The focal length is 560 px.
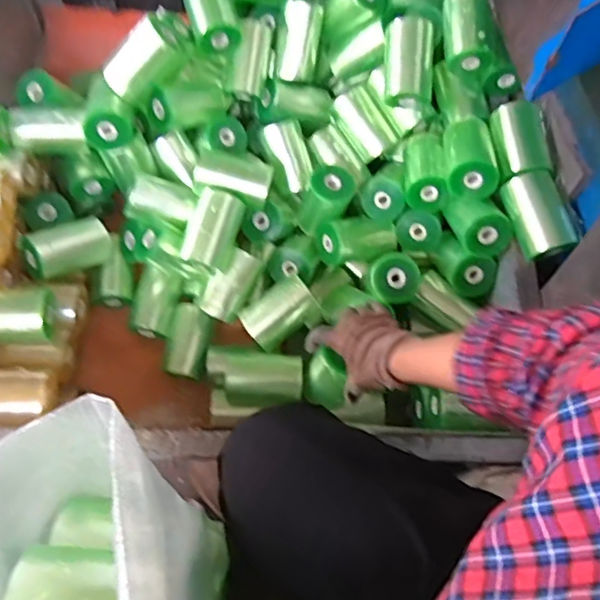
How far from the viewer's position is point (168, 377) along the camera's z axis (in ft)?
2.820

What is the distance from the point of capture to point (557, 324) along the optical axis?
1.253 feet

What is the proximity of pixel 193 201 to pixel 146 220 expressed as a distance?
75 millimetres

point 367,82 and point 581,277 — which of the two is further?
point 367,82

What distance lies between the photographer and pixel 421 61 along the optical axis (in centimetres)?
77.6

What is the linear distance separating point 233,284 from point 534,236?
406mm

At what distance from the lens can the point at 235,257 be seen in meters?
0.783

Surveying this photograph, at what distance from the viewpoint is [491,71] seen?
79.1cm

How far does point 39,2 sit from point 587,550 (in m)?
1.144

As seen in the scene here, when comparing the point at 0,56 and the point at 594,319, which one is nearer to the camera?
the point at 594,319

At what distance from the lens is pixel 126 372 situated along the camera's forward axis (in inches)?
33.48

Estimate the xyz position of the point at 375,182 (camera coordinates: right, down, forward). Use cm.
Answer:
(11.1, -17.8, 82.7)

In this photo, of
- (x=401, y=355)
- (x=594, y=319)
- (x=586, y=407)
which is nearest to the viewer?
(x=586, y=407)

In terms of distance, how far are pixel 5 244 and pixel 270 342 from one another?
376 millimetres

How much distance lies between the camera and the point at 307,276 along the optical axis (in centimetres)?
84.8

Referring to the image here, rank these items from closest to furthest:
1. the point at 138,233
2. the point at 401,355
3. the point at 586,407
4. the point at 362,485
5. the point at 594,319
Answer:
1. the point at 586,407
2. the point at 594,319
3. the point at 362,485
4. the point at 401,355
5. the point at 138,233

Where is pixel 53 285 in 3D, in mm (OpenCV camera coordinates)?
(-346, -24, 774)

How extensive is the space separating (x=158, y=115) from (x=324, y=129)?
0.851ft

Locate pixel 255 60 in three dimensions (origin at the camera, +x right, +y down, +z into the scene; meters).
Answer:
(-0.070, -0.375, 0.847)

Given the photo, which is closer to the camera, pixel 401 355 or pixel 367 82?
pixel 401 355

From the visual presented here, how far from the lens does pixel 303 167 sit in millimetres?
868

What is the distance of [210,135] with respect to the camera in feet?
2.830

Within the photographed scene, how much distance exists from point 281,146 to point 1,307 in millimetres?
454
